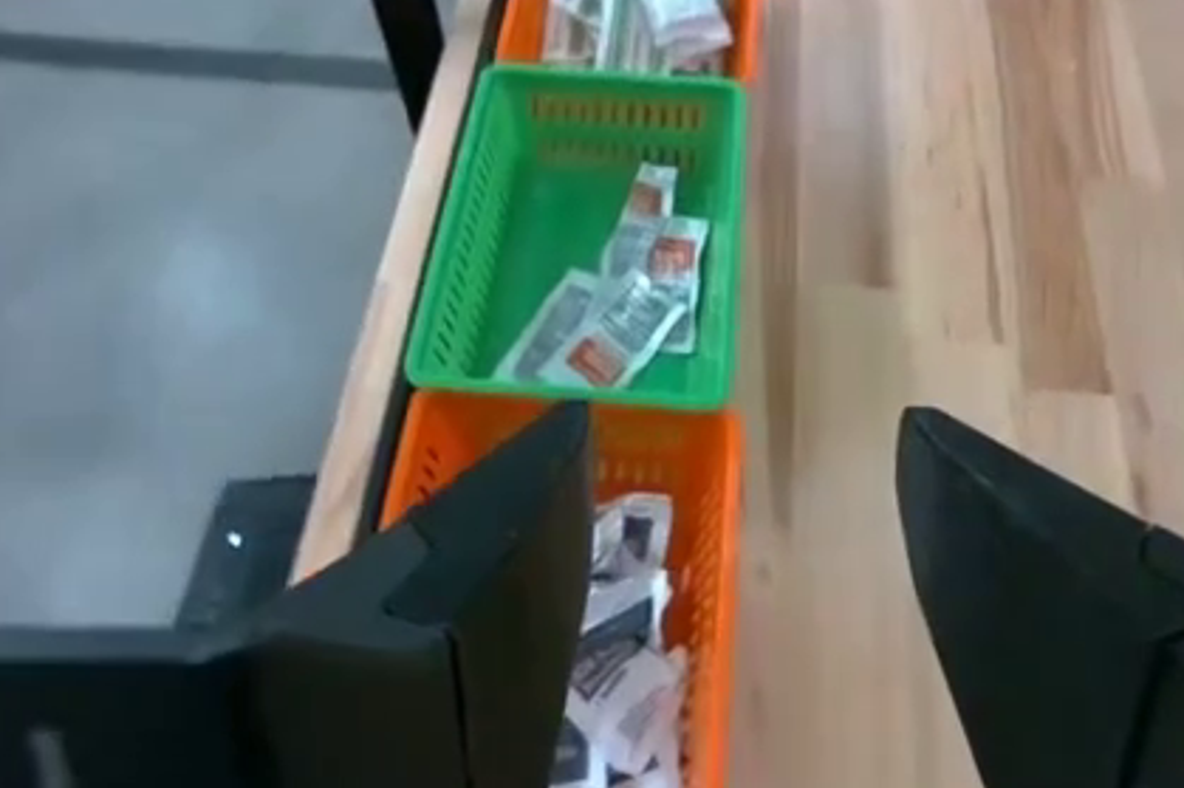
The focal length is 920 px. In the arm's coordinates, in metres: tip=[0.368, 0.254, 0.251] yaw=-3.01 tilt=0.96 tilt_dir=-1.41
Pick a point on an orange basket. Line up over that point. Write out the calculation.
Orange basket: at (668, 450)
Spot straight below the gripper: (751, 768)
Gap right in the picture ≈ -0.025 m
Gap up in the picture ≈ 0.098 m
Picture right, in the arm's axes = (cos(yaw), sin(yaw)) = (cos(-3.01), sin(-3.01)) = (-0.991, -0.131)
Picture up, in the arm's axes = (-sin(yaw), cos(yaw)) = (0.131, -0.991)
Move = gap right · picture right + gap up · picture up = -0.025 · (-0.991, -0.131) + 0.098 · (0.131, -0.991) = (0.038, -0.094) m
Target = tip + move = (0.368, 0.254) + (0.038, -0.094) = (0.406, 0.160) m
Length of the move = √(0.038² + (-0.094)²) = 0.101 m
Lined up already (within 0.02 m)? 0.101 ≥ 0.02, so no
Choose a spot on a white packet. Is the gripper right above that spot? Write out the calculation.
White packet: at (555, 320)
Spot straight below the gripper: (751, 768)
Gap right in the picture ≈ -0.074 m
Gap up in the picture ≈ 0.164 m
Picture right, in the arm's axes = (cos(yaw), sin(yaw)) = (cos(-3.01), sin(-3.01)) = (-0.991, -0.131)
Picture up, in the arm's axes = (-sin(yaw), cos(yaw)) = (0.131, -0.991)
Move = gap right · picture right + gap up · picture up = -0.074 · (-0.991, -0.131) + 0.164 · (0.131, -0.991) = (0.095, -0.153) m
Target = tip + move = (0.368, 0.254) + (0.095, -0.153) = (0.463, 0.101) m
Length of the move = √(0.095² + (-0.153)²) = 0.180 m
Lined up (within 0.02 m)? 0.180 ≥ 0.02, so no
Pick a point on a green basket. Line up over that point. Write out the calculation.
Green basket: at (560, 125)
Spot straight below the gripper: (751, 768)
Gap right in the picture ≈ -0.075 m
Gap up in the picture ≈ 0.251 m
Picture right, in the arm's axes = (cos(yaw), sin(yaw)) = (cos(-3.01), sin(-3.01)) = (-0.991, -0.131)
Picture up, in the arm's axes = (-sin(yaw), cos(yaw)) = (0.131, -0.991)
Move = gap right · picture right + gap up · picture up = -0.075 · (-0.991, -0.131) + 0.251 · (0.131, -0.991) = (0.107, -0.239) m
Target = tip + move = (0.368, 0.254) + (0.107, -0.239) = (0.475, 0.015) m
Length of the move = √(0.107² + (-0.239)²) = 0.262 m
Lined up already (within 0.02 m)? 0.262 ≥ 0.02, so no
